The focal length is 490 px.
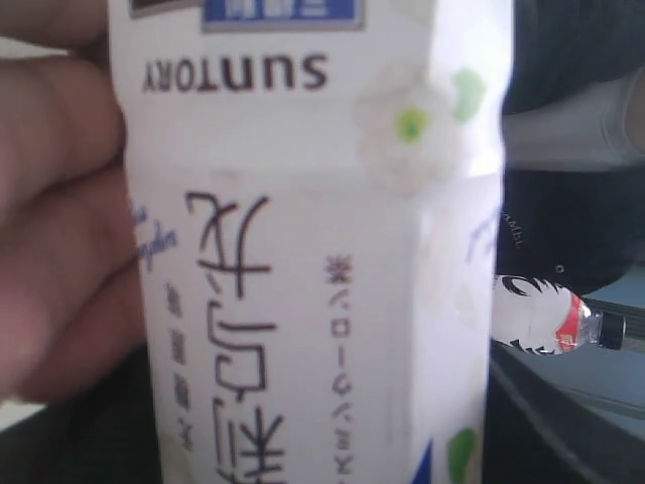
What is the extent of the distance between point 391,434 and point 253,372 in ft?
0.067

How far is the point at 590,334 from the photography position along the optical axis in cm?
42.8

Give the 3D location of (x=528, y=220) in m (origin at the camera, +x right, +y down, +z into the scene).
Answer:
(0.266, 0.001, 0.637)

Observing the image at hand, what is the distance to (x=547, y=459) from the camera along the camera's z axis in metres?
0.055

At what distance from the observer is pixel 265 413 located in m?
0.068

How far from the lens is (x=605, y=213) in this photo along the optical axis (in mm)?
605

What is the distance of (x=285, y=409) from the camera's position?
6.8 centimetres

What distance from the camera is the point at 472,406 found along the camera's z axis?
0.250ft

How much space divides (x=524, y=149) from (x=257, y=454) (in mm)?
599

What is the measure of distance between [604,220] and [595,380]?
1493 mm

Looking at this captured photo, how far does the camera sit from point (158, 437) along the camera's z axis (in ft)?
0.219

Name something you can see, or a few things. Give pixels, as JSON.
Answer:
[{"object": "bottle", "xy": [324, 252]}]

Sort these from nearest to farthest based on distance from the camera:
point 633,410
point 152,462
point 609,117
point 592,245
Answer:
1. point 152,462
2. point 609,117
3. point 592,245
4. point 633,410

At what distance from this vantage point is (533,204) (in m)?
0.628

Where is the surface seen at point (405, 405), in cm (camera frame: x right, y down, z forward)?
(1.1, 2.5, 6.7)

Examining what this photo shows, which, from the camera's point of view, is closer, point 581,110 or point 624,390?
point 581,110

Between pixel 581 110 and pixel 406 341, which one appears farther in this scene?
pixel 581 110

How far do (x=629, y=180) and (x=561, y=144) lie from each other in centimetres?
10.1
